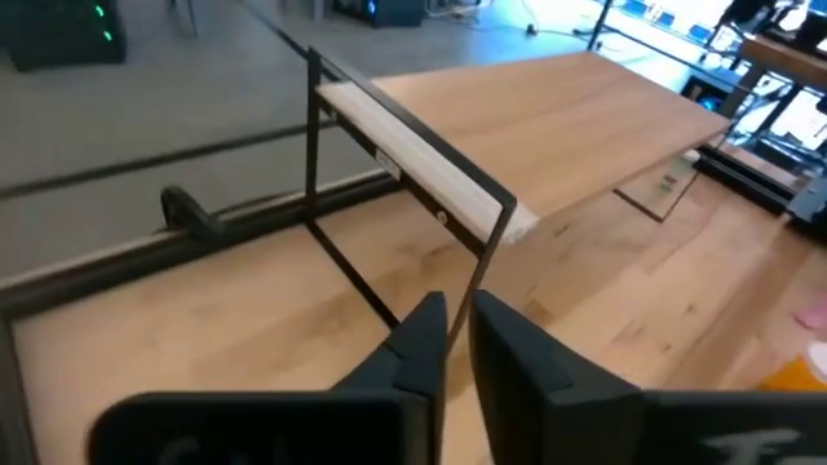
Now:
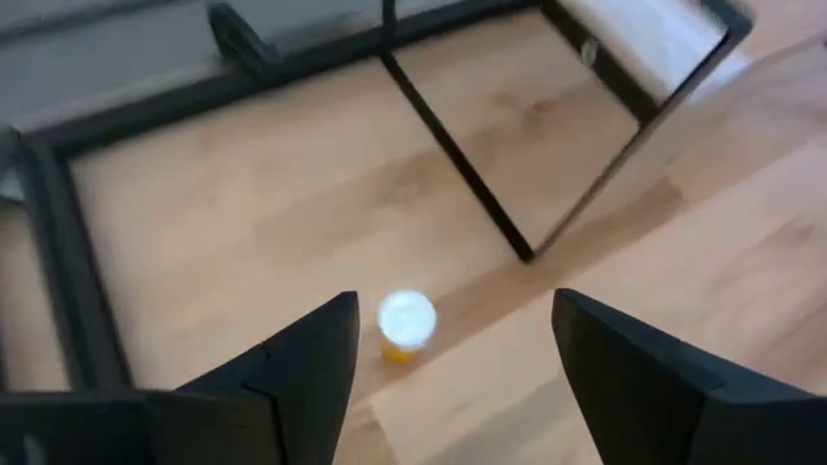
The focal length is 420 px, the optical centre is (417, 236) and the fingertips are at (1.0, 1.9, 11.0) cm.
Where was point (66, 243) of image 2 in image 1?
[2, 396]
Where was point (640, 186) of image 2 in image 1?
[515, 307]
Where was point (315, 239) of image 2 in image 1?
[252, 371]
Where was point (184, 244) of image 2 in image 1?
[123, 387]
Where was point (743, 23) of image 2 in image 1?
[512, 200]
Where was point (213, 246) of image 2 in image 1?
[153, 385]
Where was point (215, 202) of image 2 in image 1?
[156, 346]
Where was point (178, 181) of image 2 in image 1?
[122, 331]
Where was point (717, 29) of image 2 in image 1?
[498, 203]
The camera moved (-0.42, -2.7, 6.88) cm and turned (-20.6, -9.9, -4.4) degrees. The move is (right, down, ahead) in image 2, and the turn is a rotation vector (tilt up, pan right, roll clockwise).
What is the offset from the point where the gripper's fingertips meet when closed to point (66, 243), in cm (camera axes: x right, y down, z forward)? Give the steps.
Same point in image 1: (2, 396)
Lens distortion: small
Without the rotation = (2, 396) rotated by (20.6, 9.9, 4.4) degrees = (137, 204)
Parallax in x = 137 - 66 = 71 px
Pixels from centre = 137 - 417 = -280 px
Depth = (focal length × move right - pixels from centre × move ahead) / parallax = (420 × (-0.42) - (-280) × 6.88) / 71 = (-176.4 - (-1926.4)) / 71 = 1750 / 71 = 24.6 cm
Right of the camera ≈ -20.9 cm
Down from the camera ≈ 0.4 cm
Offset = (right, down, depth) - fingertips = (-20.9, 0.4, 24.6) - (1.0, 1.9, 11.0) = (-21.9, -1.5, 13.6) cm
Between the fingers? no
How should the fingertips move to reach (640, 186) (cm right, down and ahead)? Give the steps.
Same point in image 1: (515, 307)
Lens distortion: small
Without the rotation = (515, 307) rotated by (20.6, 9.9, 4.4) degrees = (596, 165)
Parallax in x = 596 - 640 = -44 px
Pixels from centre = 596 - 417 = 179 px
Depth = (focal length × move right - pixels from centre × move ahead) / parallax = (420 × (-0.42) - 179 × 6.88) / (-44) = (-176.4 - 1231.52) / (-44) = -1407.92 / (-44) = 32.0 cm
Right of the camera = (x - centre x) × depth / focal length = (640 - 417) × 32.0 / 420 = 17.0 cm
Down from the camera = (y - centre y) × depth / focal length = (186 - 236) × 32.0 / 420 = -3.8 cm
Offset = (right, down, depth) - fingertips = (17.0, -3.8, 32.0) - (1.0, 1.9, 11.0) = (16.0, -5.7, 21.0) cm
Between the fingers? no
